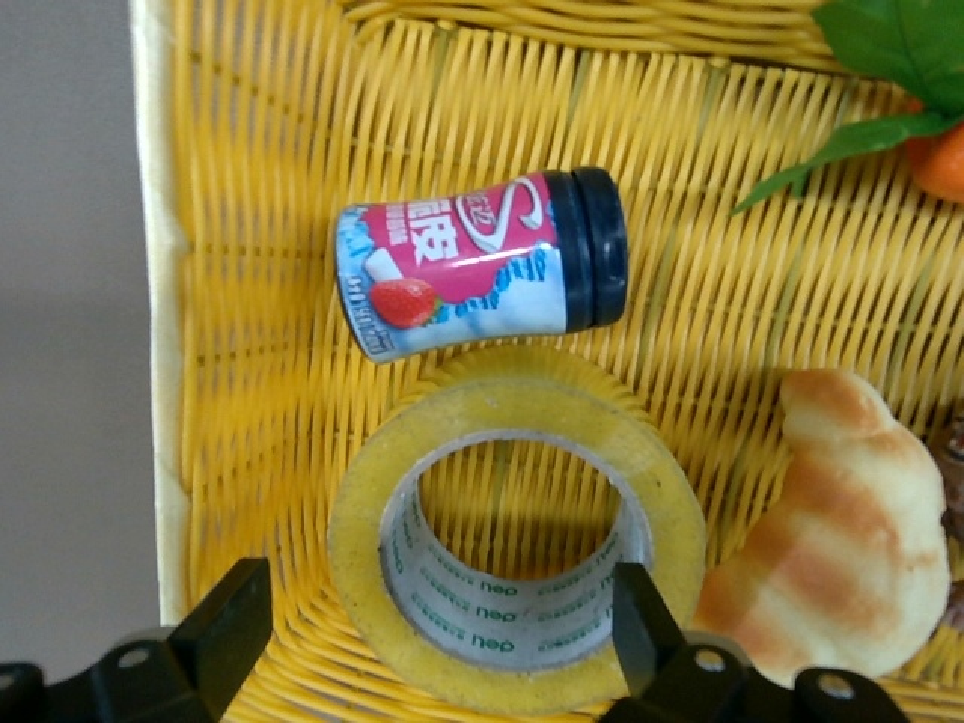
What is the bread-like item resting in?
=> It is resting in a yellow woven basket.
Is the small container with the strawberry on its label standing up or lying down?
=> Lying on its side
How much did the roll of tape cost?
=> The photo doesn't show a price, so I can't tell how much the tape cost.
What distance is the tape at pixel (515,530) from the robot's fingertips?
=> About 67 mm.
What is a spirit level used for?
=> A spirit level is used to check whether a surface is perfectly horizontal or vertical.
